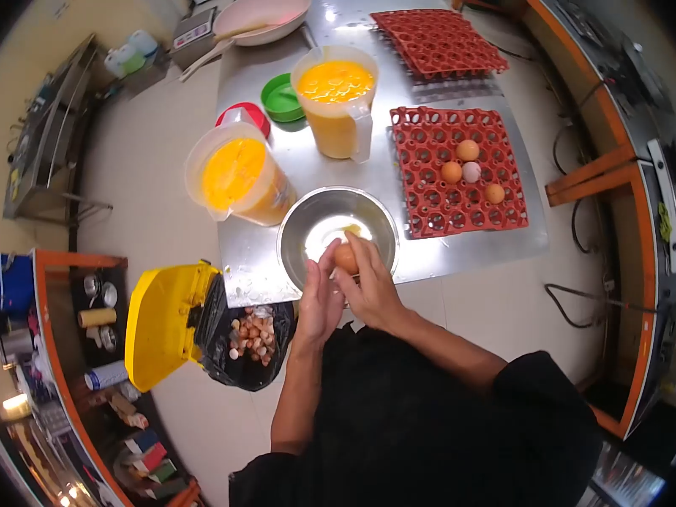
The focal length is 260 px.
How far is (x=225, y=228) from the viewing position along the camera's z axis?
54.0 centimetres

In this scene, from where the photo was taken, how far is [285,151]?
54.8 centimetres

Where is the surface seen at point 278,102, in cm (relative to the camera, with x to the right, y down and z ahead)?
(-14.5, -36.2, 54.0)

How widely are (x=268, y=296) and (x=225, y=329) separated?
52.2 cm

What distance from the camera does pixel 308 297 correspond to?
1.032ft

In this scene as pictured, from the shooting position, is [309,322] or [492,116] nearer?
[309,322]

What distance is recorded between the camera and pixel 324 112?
355 millimetres

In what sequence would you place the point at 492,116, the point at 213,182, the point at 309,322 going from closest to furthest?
1. the point at 309,322
2. the point at 213,182
3. the point at 492,116

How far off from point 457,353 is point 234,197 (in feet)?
1.332

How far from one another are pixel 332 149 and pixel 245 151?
0.195m

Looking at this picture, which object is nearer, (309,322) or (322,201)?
(309,322)

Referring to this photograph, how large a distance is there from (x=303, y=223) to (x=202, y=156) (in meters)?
0.225

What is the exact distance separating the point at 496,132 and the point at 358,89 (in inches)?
14.19

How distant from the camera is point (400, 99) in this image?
1.882ft

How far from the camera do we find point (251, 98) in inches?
22.70

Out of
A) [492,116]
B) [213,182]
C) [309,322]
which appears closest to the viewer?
[309,322]

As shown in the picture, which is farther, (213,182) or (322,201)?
(322,201)

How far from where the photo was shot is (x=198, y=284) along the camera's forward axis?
32.91 inches

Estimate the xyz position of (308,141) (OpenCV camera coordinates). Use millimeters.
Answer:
(-69, -263, 570)

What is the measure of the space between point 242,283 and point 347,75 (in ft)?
1.507

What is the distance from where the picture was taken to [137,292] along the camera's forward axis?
48.0 centimetres

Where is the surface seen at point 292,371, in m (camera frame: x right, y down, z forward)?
(-0.067, 0.172, 0.349)

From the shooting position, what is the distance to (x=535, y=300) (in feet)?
3.873
